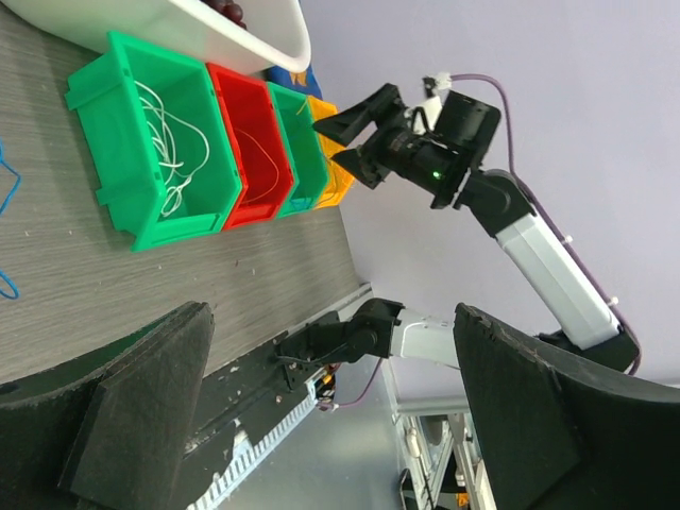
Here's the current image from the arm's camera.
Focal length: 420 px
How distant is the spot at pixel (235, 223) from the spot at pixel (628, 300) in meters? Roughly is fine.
around 0.71 metres
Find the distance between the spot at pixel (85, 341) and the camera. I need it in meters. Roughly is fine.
around 0.35 metres
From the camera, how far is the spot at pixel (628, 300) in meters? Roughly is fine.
around 0.76 metres
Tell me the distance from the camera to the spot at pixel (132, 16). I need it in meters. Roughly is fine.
around 0.34 metres
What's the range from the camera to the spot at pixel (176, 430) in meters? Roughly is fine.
around 0.12 metres
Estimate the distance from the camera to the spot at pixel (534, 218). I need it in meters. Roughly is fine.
around 0.48 metres
